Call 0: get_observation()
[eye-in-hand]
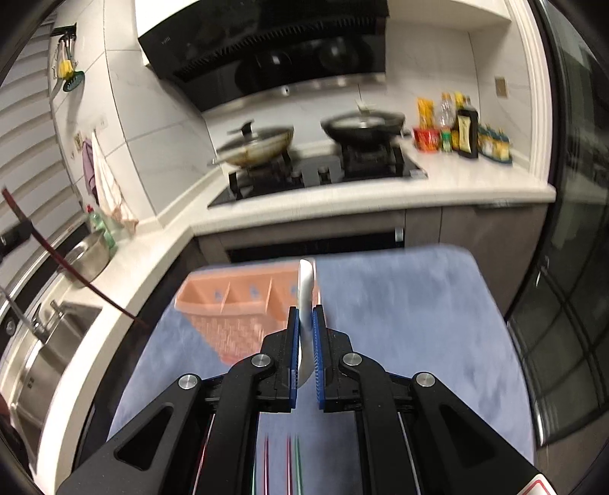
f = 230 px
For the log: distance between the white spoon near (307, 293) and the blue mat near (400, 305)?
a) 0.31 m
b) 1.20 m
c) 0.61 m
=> a
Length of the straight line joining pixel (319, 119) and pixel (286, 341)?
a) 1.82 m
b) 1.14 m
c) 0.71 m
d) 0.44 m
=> b
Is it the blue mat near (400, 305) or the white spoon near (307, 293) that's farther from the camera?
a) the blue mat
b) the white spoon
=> a
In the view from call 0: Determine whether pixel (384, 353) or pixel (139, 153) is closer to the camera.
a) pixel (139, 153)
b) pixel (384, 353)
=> b
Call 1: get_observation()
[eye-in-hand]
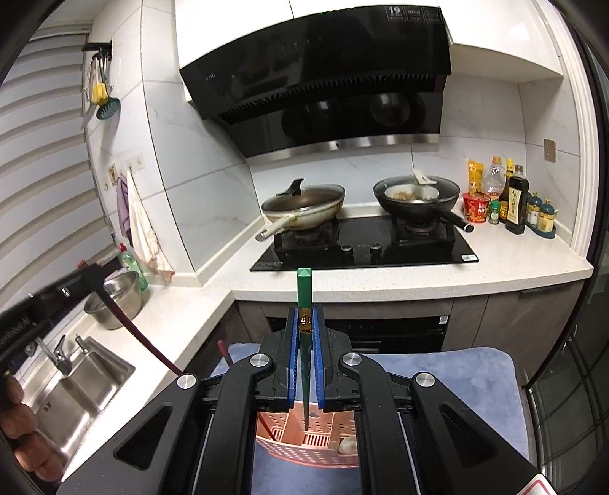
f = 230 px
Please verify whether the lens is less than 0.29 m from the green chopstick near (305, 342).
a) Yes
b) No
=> a
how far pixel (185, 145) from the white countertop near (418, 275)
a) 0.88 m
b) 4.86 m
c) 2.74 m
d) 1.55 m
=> a
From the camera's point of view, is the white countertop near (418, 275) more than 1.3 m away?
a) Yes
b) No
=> b
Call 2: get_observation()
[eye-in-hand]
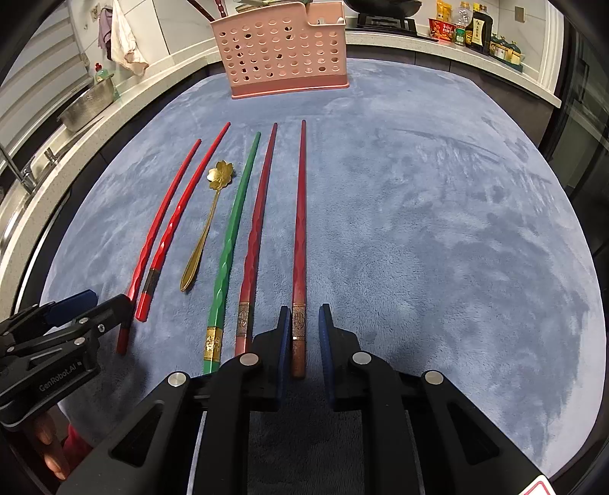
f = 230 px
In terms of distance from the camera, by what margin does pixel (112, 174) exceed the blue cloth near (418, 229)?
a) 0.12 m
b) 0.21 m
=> a
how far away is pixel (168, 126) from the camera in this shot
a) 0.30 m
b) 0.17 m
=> a
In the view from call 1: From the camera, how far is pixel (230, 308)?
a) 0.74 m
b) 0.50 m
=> a
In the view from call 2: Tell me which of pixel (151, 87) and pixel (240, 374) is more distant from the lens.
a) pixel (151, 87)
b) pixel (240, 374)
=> a
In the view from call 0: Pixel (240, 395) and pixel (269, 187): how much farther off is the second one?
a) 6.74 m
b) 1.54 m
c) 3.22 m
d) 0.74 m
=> d
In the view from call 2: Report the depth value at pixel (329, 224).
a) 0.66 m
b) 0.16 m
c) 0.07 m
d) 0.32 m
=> b
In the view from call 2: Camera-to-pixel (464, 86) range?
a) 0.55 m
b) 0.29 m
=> b
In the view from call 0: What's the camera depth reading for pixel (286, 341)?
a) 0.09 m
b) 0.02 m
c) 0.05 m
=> a
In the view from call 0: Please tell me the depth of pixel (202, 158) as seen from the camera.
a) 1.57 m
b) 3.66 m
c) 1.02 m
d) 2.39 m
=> c
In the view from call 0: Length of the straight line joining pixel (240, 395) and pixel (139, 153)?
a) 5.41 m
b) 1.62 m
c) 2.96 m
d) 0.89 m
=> d
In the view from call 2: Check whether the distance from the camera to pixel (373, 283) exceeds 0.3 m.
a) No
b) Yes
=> a
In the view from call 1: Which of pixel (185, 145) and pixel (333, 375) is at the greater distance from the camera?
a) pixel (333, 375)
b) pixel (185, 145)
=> b
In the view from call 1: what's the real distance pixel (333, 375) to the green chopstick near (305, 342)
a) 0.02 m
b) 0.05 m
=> b
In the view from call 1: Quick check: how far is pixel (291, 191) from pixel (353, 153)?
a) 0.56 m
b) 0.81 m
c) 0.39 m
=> c
